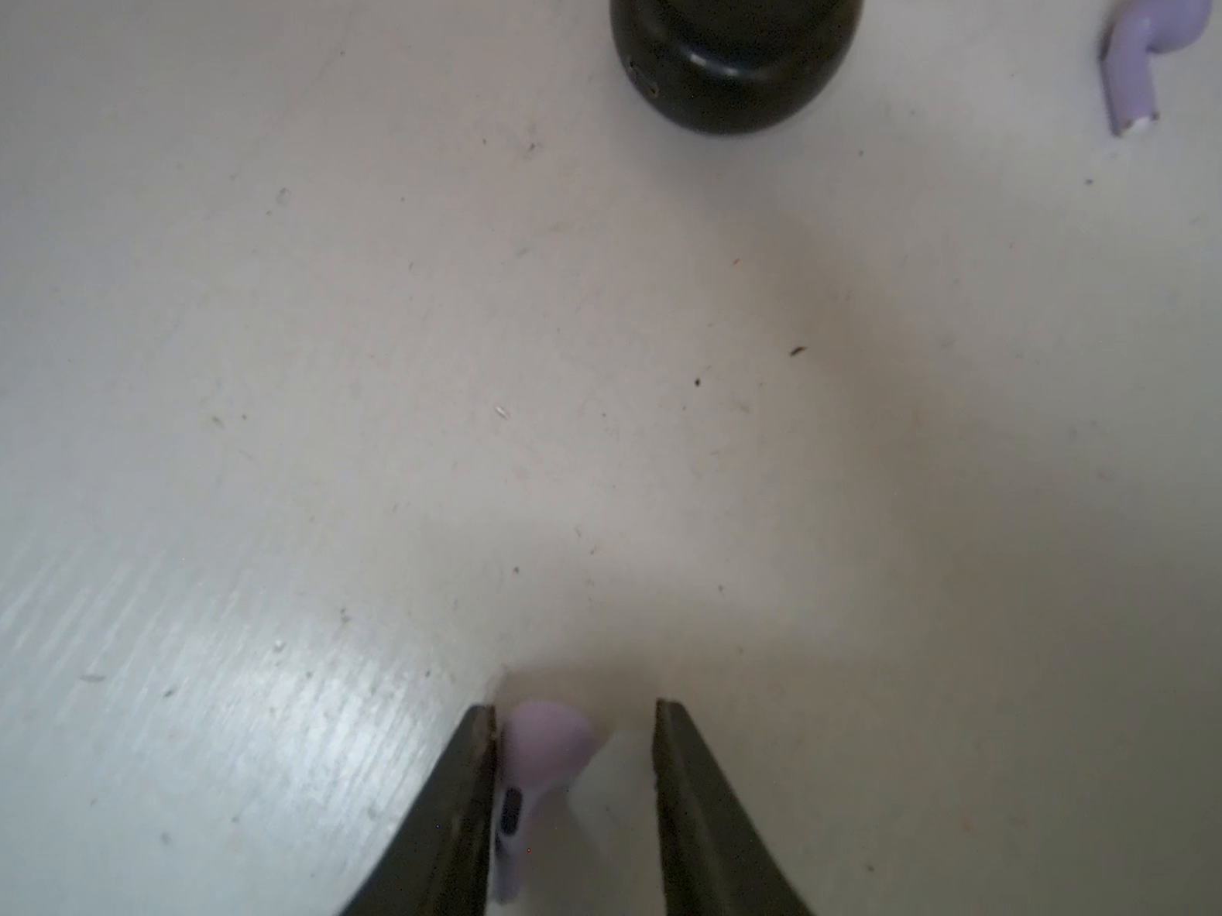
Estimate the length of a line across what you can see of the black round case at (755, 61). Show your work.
Real size ≈ 4.2 cm
Edges: (620, 61), (842, 61)
Size in the image = 842 - 620 = 222 px
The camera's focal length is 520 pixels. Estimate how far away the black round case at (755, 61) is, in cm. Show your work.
Depth = focal length · real size / size in the image = 520 · 4.2 / 222 = 9.8 cm
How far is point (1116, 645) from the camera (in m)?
0.101
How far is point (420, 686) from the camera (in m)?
0.099
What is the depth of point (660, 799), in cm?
9.1
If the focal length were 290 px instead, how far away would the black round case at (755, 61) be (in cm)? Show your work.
Depth = focal length · real size / size in the image = 290 · 4.2 / 222 = 5.5 cm
